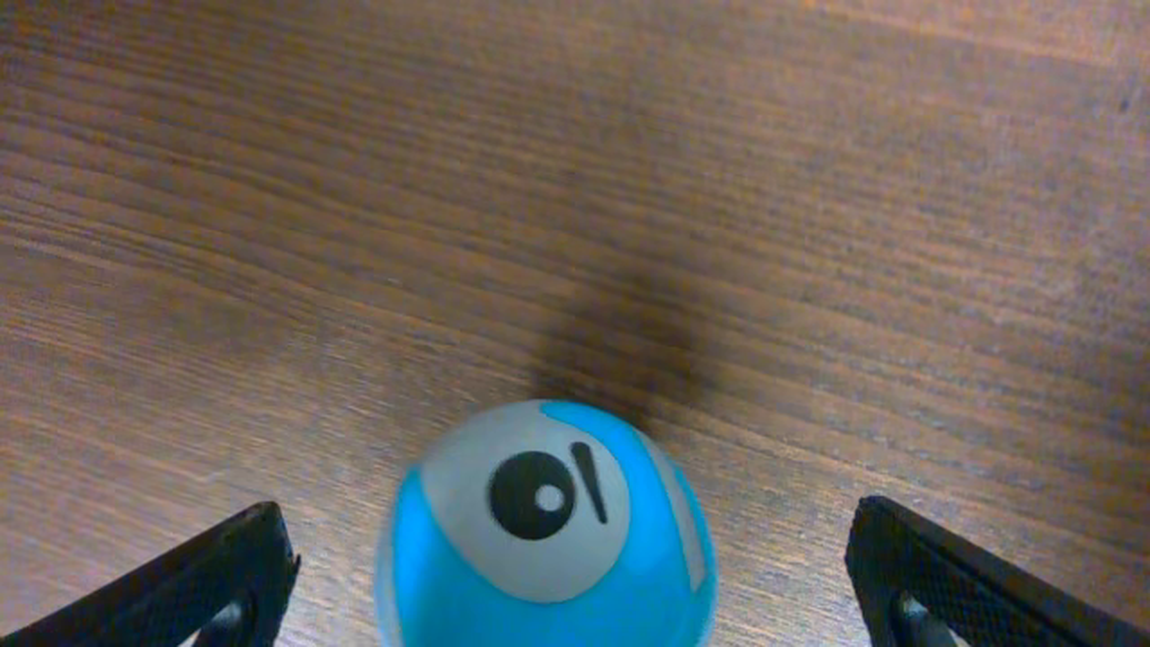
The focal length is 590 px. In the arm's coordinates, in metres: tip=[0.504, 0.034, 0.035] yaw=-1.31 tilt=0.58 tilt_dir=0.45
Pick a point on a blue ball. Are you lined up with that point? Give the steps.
Blue ball: pixel (545, 540)
Where the gripper would land: (571, 531)
Gap right in the picture: about -0.003 m
Gap up in the picture: about 0.001 m
Picture right, in the arm's axes = (cos(yaw), sin(yaw)) = (cos(-1.31), sin(-1.31)) = (0.258, -0.966)
Picture up, in the arm's axes = (-sin(yaw), cos(yaw)) = (0.966, 0.258)
Move = gap right * picture right + gap up * picture up = -0.003 * (0.258, -0.966) + 0.001 * (0.966, 0.258) = (0.000, 0.003) m
Target = tip + move = (0.504, 0.034) + (0.000, 0.003) = (0.504, 0.037) m
Distance to move = sqrt(0.000^2 + 0.003^2) = 0.003 m
Lined up (within 0.02 m)? 0.003 < 0.02, so yes
